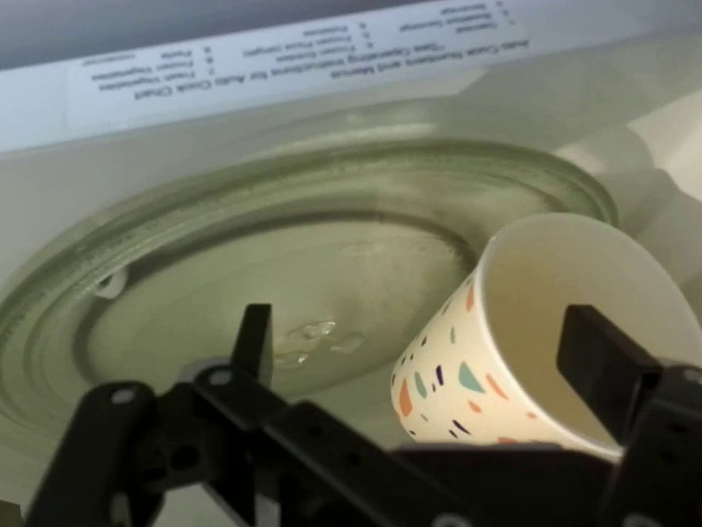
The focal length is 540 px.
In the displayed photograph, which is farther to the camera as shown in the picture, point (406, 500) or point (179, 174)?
point (179, 174)

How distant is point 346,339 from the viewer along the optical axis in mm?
261

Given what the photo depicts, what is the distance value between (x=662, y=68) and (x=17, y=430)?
29.6cm

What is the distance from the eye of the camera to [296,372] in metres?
0.279

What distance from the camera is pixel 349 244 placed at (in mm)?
196

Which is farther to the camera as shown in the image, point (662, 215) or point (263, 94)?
point (662, 215)

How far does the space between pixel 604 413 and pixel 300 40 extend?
0.125 meters

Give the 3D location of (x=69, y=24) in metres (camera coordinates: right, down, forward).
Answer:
(-0.079, -0.067, 0.146)

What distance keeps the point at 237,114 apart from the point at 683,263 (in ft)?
0.626

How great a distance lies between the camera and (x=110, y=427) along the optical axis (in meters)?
0.094

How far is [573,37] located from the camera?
0.490 ft

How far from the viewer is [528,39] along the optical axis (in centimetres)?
14.9

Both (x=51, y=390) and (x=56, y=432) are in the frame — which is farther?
(x=56, y=432)

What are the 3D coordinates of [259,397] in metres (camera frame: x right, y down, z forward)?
(-0.018, 0.026, 0.105)

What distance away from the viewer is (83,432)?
93mm

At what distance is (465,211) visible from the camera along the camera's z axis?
0.648 ft

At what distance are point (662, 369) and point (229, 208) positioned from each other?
116 millimetres
